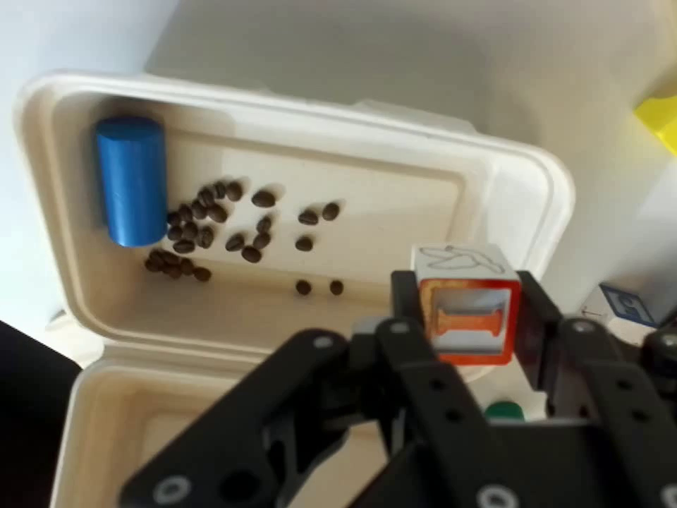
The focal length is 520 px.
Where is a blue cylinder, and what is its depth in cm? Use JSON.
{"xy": [130, 135], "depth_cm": 23.5}
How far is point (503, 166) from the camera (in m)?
0.250
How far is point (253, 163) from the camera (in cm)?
26.7
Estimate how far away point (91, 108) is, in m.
0.233
